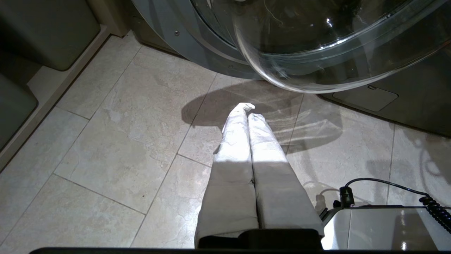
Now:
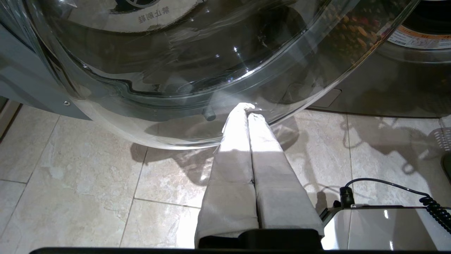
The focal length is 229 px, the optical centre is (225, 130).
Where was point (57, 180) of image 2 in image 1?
[114, 123]
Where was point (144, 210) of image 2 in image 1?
[184, 166]
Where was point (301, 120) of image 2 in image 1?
[346, 119]
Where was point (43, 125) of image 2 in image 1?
[110, 74]
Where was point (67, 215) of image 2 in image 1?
[118, 154]
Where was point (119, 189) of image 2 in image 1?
[166, 143]
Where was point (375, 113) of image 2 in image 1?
[426, 128]
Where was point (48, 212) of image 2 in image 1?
[102, 148]
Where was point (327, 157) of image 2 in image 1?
[367, 160]
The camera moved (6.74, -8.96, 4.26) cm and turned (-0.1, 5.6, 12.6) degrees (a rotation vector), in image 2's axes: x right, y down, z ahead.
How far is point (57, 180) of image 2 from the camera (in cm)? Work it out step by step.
Same point in image 1: (114, 123)
Lens distortion: small
With the camera's turn undone = (114, 123) rotated by (0.1, -5.6, -12.6) degrees = (86, 150)
Disparity in y = 150 - 180 = -30 px
Pixels from centre = 150 - 130 = 20 px
Depth = (focal length * move down - pixels from centre * move ahead) / disparity = (229 * (-8.96) - 20 * 4.26) / (-30) = (-2051.84 - 85.2) / (-30) = -2137.04 / (-30) = 71.2 cm
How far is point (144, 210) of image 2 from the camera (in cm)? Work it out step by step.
Same point in image 1: (184, 166)
Lens distortion: small
With the camera's turn undone = (184, 166) rotated by (0.1, -5.6, -12.6) degrees = (170, 177)
Disparity in y = 177 - 210 = -33 px
Pixels from centre = 177 - 130 = 47 px
Depth = (focal length * move down - pixels from centre * move ahead) / disparity = (229 * (-8.96) - 47 * 4.26) / (-33) = (-2051.84 - 200.22) / (-33) = -2252.06 / (-33) = 68.2 cm
